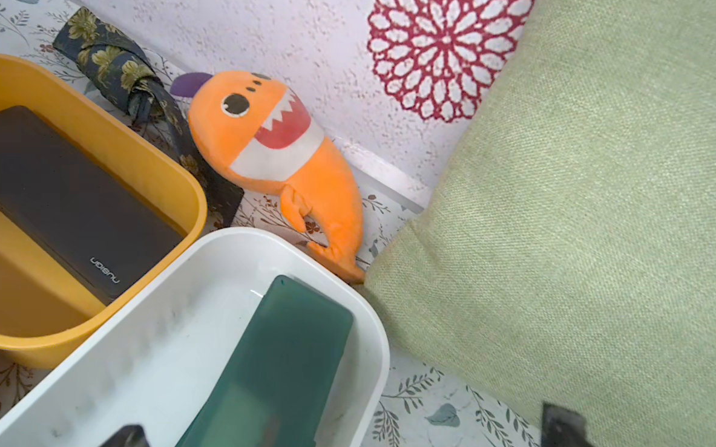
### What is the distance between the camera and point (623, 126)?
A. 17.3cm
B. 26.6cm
B

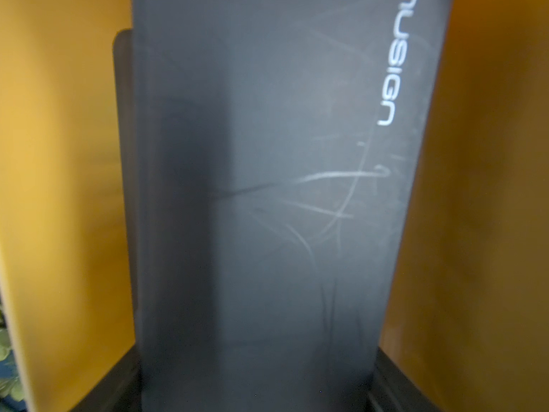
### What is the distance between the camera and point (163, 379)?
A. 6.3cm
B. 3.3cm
A

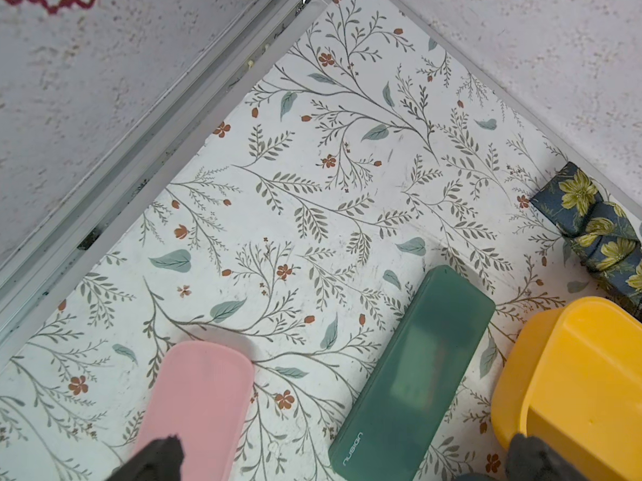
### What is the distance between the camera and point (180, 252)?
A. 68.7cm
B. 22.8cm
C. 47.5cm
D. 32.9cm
D

